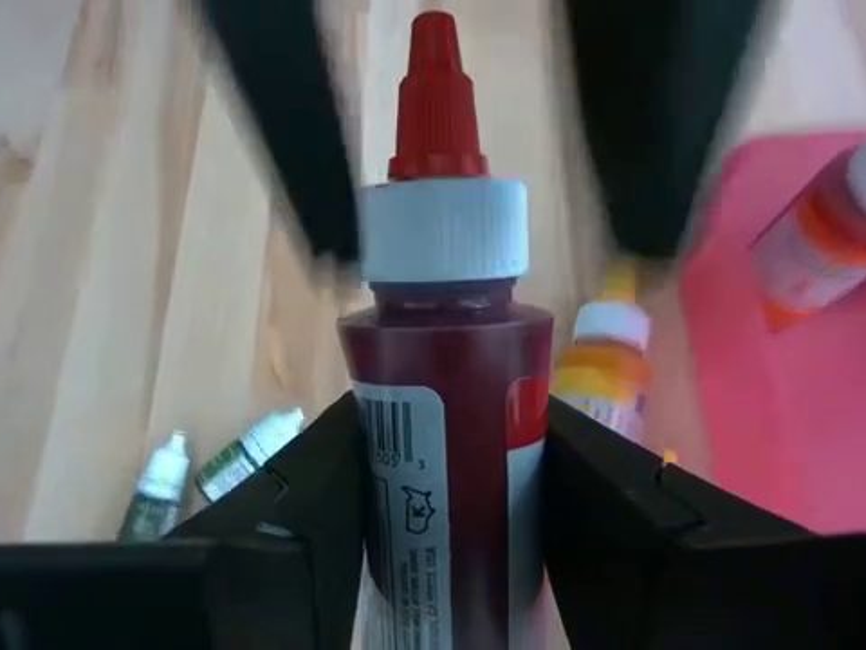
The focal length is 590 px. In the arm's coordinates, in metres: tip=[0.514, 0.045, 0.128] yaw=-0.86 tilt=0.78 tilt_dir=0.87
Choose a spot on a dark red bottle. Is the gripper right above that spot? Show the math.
Dark red bottle: pixel (441, 407)
Spot straight below the gripper: (458, 423)
Offset right in the picture ≈ 0.000 m
Offset up in the picture ≈ -0.005 m (as if seen from straight overhead; perspective puts the point's pixel above the landing spot)
Picture right, in the arm's axes = (cos(yaw), sin(yaw)) = (cos(-0.86), sin(-0.86)) = (0.652, -0.758)
Picture up, in the arm's axes = (-sin(yaw), cos(yaw)) = (0.758, 0.652)
Move = offset right * picture right + offset up * picture up = 0.000 * (0.652, -0.758) + (-0.005) * (0.758, 0.652) = (-0.004, -0.003) m
New position = tip + move = (0.514, 0.045) + (-0.004, -0.003) = (0.510, 0.042) m
Distance to move = sqrt((-0.004)^2 + (-0.003)^2) = 0.005 m
Lined up (within 0.02 m)? 0.005 < 0.02, so yes
